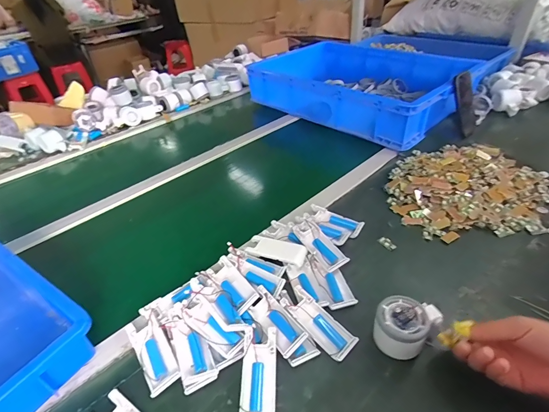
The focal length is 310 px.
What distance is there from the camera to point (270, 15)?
1.677 metres

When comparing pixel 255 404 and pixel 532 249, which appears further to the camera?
pixel 532 249

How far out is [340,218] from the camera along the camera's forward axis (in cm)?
57.1

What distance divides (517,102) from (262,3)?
1.292 meters

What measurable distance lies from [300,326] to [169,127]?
87.1 centimetres

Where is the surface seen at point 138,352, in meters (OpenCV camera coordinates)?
(-0.174, 0.188, 0.401)

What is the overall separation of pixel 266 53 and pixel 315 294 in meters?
1.177

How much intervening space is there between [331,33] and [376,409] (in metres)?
1.596

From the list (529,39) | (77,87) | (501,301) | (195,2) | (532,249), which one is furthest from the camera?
(195,2)

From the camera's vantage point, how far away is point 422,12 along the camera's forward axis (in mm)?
1283

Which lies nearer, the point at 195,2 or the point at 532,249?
the point at 532,249

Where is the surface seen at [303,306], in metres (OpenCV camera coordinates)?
(0.041, 0.139, 0.434)

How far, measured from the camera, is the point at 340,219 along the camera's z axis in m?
0.566

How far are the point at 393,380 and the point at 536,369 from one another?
0.138m

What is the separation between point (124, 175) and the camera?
1.064 metres

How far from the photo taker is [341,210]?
1.947 ft

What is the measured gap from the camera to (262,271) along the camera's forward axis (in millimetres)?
476

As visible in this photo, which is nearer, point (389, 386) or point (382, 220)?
point (389, 386)

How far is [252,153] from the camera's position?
1084 millimetres

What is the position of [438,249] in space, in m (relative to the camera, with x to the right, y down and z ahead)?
(0.269, 0.071, 0.512)

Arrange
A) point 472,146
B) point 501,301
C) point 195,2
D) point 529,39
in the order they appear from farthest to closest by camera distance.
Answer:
point 195,2, point 529,39, point 472,146, point 501,301

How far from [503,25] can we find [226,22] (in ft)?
4.134

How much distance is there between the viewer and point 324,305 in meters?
0.441
